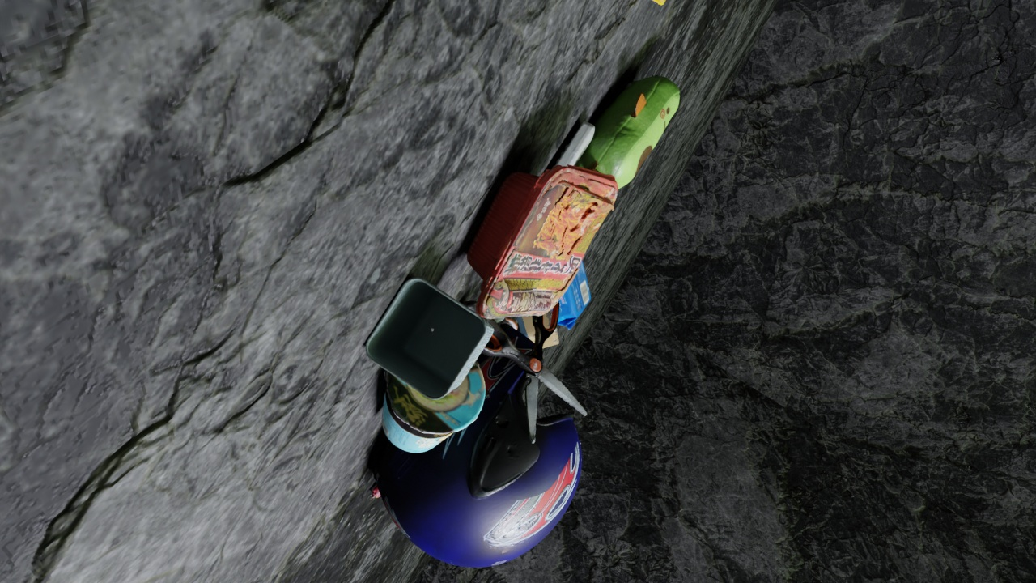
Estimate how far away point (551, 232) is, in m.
0.789
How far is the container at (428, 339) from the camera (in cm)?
73.6
